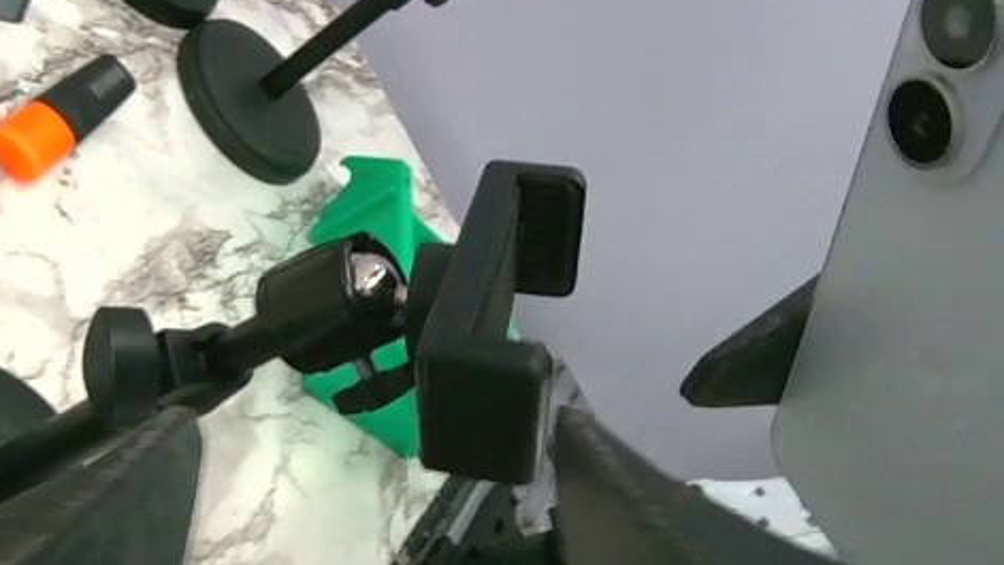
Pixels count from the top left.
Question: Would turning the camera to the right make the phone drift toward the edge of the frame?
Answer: no

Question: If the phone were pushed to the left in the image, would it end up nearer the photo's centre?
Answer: yes

